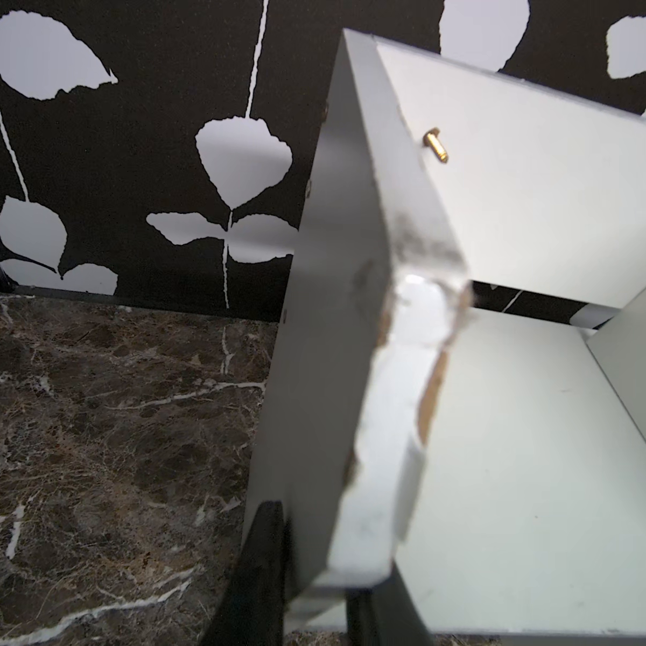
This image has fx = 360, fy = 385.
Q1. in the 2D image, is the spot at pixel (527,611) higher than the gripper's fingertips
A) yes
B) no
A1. B) no

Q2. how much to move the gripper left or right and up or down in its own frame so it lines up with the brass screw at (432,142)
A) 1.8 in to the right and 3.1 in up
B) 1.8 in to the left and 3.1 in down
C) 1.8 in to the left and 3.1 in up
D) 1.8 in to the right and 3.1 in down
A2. A) 1.8 in to the right and 3.1 in up

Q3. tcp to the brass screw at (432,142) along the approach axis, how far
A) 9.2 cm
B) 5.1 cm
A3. A) 9.2 cm

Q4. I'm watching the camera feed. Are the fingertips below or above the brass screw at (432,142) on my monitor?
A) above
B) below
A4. B) below

